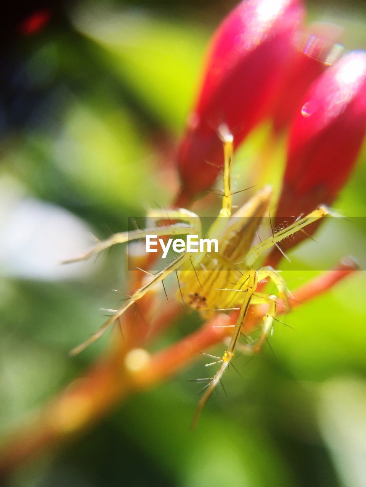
Seen from the camera, pixel 340,3 lies at a depth of 6.0 centimeters.
From the lens, the red flower bud at 305,69 is about 5.0 centimeters away.
Along the camera's viewing axis, pixel 246,49 is 4.4 centimeters out.
The direct distance between the red flower bud at 305,69 and pixel 246,49 works out to 0.8 centimeters.
The camera sees the spider at 217,267 at a depth of 4.4 centimeters.
The distance between the lens and pixel 288,169 is 4.5 centimeters.
The distance from the camera to pixel 222,404 is 6.3 centimeters.
